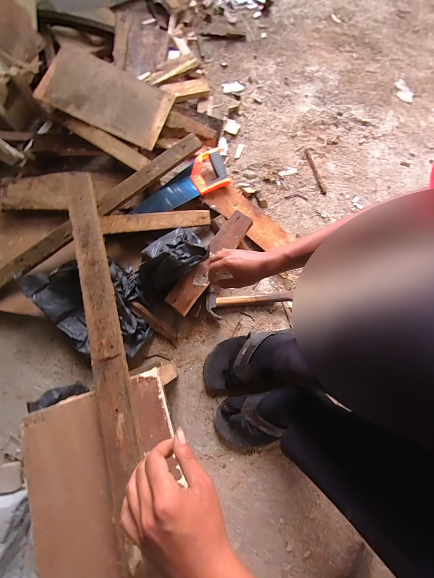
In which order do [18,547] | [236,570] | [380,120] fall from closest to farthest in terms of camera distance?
[236,570] < [18,547] < [380,120]

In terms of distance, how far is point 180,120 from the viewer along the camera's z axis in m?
0.714

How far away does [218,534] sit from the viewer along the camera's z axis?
221 millimetres

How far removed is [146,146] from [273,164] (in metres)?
0.404

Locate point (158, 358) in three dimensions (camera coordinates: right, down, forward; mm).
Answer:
(-149, 178, 607)

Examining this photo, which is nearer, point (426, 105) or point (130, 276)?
point (130, 276)

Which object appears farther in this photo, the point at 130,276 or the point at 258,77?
the point at 258,77

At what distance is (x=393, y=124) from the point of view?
82.2 cm

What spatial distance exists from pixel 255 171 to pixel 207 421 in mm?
752

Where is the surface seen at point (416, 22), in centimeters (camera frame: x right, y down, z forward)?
(78.8, -105.5, 93.9)

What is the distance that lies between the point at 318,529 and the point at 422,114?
1286 millimetres

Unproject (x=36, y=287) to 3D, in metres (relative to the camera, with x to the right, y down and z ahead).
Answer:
(-0.442, -0.004, 0.583)

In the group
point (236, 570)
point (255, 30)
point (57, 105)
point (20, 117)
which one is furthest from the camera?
point (255, 30)

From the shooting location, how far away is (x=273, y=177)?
0.775 metres

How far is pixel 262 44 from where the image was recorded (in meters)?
0.912

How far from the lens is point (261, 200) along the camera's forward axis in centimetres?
74.5

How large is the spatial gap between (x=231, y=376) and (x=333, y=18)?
4.611ft

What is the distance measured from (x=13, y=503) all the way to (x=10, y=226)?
2.228 feet

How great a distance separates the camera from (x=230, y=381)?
569 mm

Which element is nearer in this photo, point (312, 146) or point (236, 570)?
point (236, 570)

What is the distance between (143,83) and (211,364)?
83.7cm

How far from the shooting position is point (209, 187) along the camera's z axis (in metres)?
0.691

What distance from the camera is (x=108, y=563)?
0.324 m
